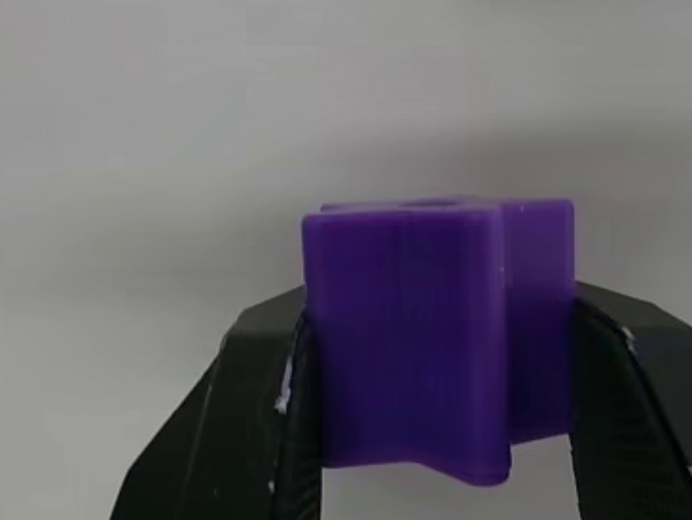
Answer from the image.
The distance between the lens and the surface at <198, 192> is 4.5 in.
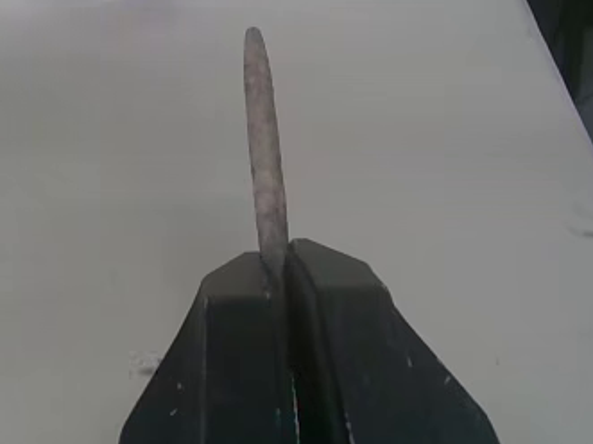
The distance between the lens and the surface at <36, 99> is 6.6 in.
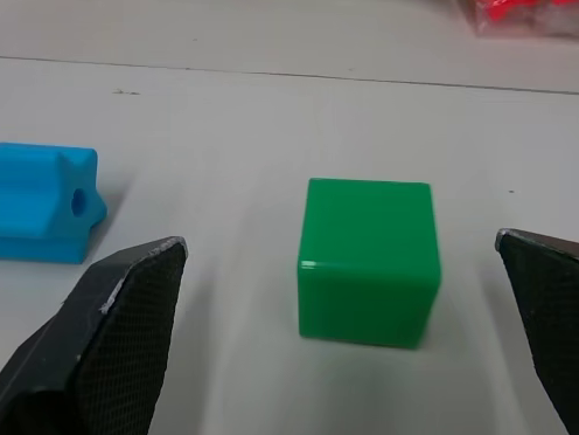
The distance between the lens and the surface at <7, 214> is 4.5 in.
